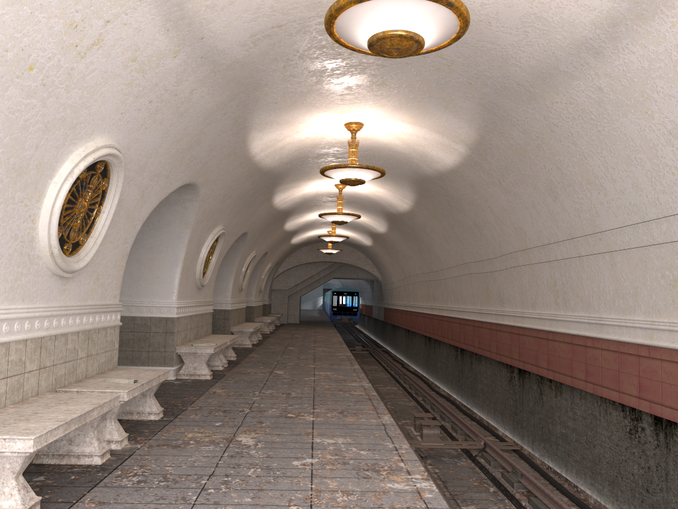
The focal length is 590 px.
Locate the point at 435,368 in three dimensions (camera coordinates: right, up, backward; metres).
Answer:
(2.75, -3.24, -16.77)

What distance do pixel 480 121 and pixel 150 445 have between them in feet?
17.4

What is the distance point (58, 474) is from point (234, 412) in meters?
2.61

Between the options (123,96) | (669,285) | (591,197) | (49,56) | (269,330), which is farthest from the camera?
(269,330)

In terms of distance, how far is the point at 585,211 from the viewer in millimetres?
6788

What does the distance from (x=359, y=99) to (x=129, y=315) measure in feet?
16.1

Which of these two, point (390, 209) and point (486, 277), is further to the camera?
point (390, 209)

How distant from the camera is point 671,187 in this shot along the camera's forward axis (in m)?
5.17

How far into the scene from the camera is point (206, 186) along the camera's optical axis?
8.57 meters

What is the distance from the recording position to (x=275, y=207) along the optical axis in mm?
14256

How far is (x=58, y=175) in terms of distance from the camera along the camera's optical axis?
4.51m

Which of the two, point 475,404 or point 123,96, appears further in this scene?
point 475,404

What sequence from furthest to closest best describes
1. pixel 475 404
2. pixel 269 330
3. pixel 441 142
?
pixel 269 330 > pixel 475 404 > pixel 441 142

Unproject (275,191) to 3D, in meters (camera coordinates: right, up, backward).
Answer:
(-1.35, 1.34, -12.54)

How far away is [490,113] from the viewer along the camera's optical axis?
7.03 metres

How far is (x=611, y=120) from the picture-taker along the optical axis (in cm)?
542

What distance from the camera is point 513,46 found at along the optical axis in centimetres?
548

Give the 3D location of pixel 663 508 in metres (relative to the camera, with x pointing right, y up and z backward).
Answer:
(3.19, -2.48, -5.76)

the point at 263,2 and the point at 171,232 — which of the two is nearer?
the point at 263,2

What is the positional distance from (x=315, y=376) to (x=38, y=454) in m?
5.91

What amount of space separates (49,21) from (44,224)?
1.64 m

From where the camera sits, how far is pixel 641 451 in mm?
6186

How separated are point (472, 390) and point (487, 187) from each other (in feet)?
17.9
